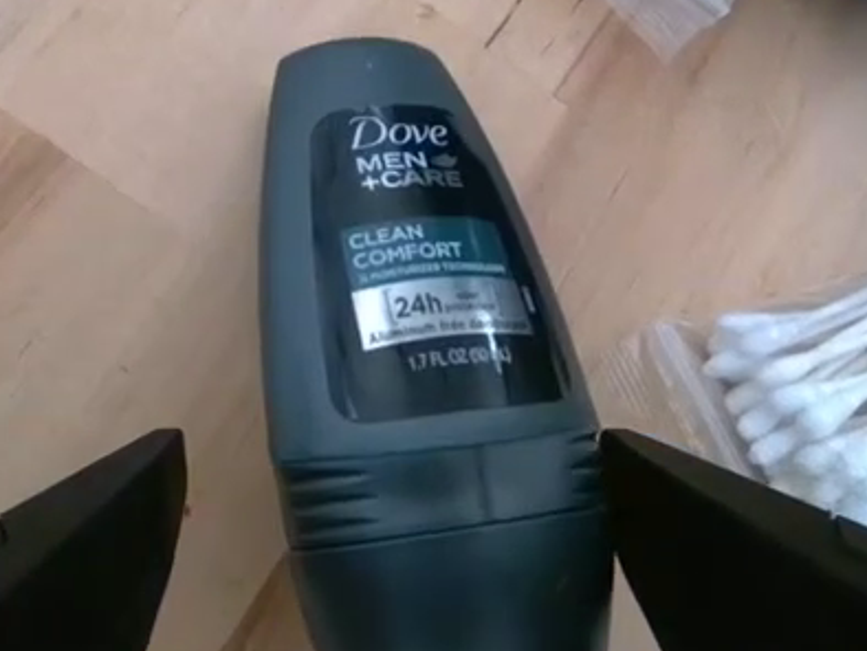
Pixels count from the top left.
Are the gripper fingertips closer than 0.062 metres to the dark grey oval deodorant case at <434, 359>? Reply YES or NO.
YES.
